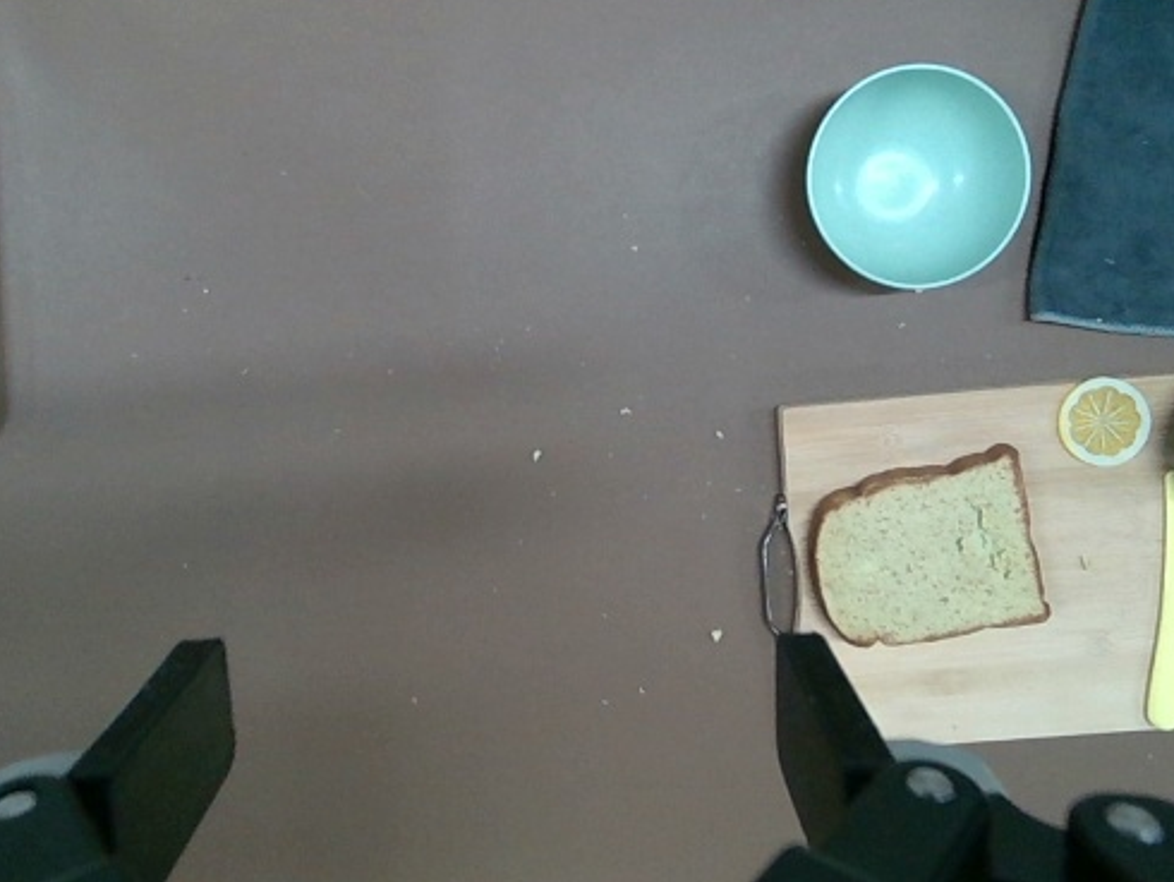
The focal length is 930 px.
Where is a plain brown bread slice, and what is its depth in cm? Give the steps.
Location: (926, 554)
Edges: (813, 573), (1029, 531)
Apparent size = √((1029 - 813)² + (573 - 531)²) = 220 px
Physical size ≈ 14.4 cm
Depth = focal length × physical size / apparent size = 930 × 14.4 / 220 = 60.9 cm
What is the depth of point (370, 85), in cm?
60.9
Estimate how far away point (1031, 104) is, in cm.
59.9
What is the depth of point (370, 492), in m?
0.63
